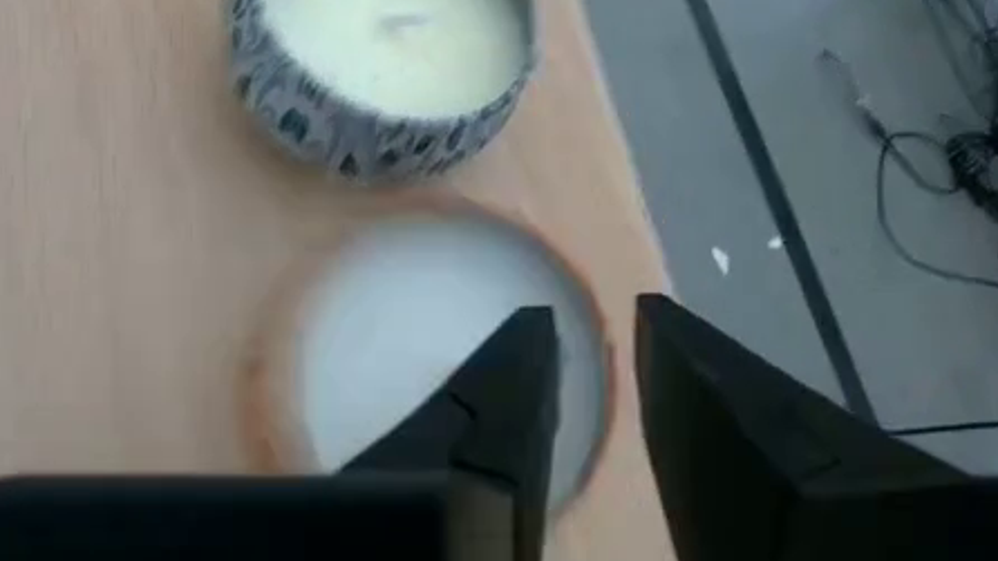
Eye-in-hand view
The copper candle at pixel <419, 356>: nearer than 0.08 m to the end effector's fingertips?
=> yes
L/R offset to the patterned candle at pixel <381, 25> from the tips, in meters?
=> Approximately 0.038 m left.
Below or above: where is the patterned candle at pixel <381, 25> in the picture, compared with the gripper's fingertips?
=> In the picture, the patterned candle at pixel <381, 25> is above the gripper's fingertips.
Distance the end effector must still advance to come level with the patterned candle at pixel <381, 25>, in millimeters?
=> Approximately 47 mm.
